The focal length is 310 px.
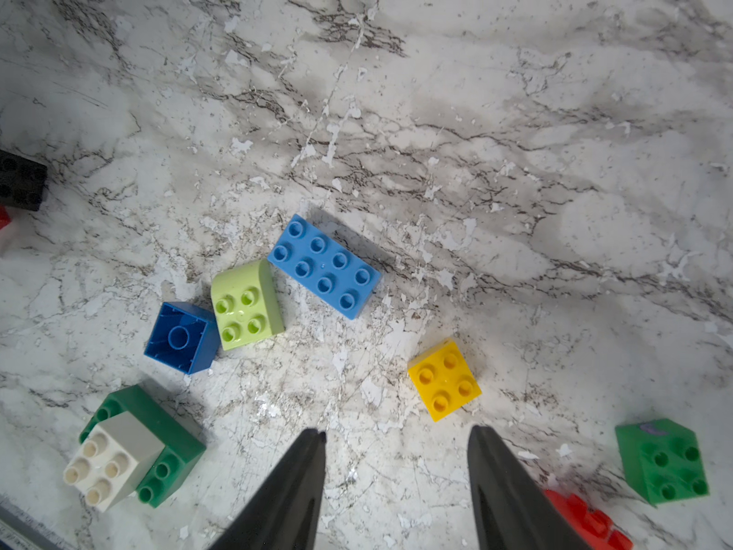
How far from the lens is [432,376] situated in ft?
0.57

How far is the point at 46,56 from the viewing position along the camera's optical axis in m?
0.24

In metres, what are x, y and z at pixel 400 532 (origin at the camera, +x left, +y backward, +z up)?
(-0.022, -0.192, -0.150)

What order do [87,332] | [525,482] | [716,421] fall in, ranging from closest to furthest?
[525,482]
[716,421]
[87,332]

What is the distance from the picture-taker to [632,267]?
0.598ft

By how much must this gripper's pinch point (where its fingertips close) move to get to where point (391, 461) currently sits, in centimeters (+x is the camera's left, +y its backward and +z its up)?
(-0.9, -9.9, -6.0)

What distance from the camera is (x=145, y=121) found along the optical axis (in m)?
0.23

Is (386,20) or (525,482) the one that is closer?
(525,482)

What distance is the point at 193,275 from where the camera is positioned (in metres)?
0.22

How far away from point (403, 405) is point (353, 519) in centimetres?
7.3

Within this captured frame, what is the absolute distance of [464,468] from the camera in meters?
0.19

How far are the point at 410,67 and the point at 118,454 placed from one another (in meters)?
0.28

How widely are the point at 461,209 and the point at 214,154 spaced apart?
0.570ft

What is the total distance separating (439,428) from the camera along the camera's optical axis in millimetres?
192

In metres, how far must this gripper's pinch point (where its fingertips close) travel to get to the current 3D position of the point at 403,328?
0.11

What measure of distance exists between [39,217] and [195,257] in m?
0.12

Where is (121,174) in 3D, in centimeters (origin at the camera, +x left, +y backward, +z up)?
(17.2, -23.1, 6.6)

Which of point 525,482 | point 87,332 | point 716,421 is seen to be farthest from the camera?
point 87,332

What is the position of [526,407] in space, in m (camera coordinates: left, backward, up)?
(-0.101, -0.186, -0.077)

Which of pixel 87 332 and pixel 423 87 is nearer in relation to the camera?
pixel 423 87

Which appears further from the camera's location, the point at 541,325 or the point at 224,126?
the point at 224,126

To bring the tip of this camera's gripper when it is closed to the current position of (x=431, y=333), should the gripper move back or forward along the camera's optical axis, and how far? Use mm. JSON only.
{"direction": "forward", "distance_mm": 101}

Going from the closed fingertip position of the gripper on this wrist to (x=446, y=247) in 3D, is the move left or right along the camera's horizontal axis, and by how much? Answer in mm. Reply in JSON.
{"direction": "right", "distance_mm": 45}

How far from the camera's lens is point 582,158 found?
19.0 cm

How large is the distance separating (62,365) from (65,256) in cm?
7.0

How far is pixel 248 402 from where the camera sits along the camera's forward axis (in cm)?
20.9

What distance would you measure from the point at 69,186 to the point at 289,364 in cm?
19.9
